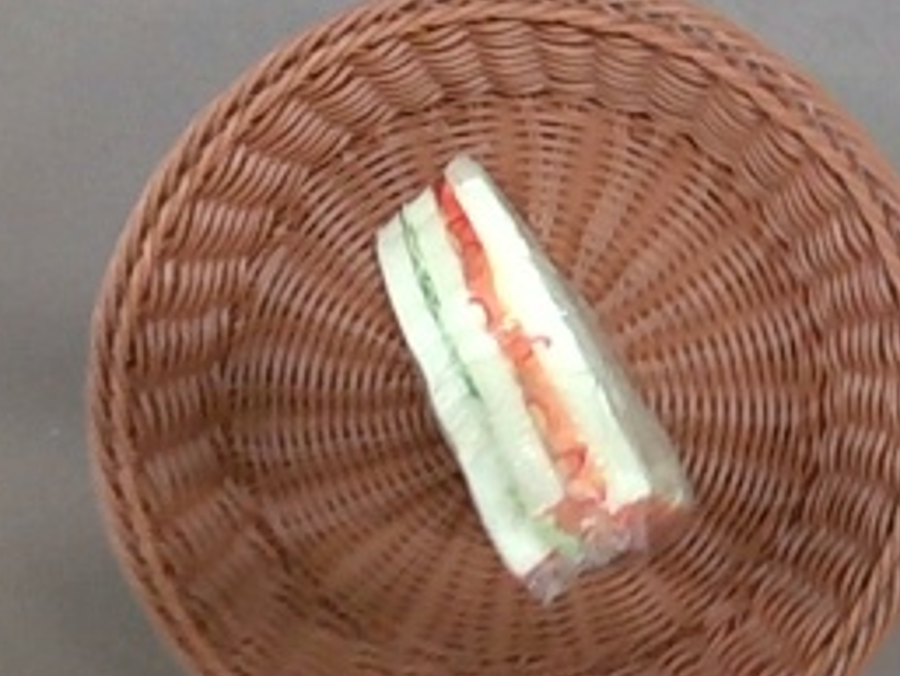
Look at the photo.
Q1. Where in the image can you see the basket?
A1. (190, 548)

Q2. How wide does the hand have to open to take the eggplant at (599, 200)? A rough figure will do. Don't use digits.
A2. not visible

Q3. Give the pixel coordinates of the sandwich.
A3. (520, 373)

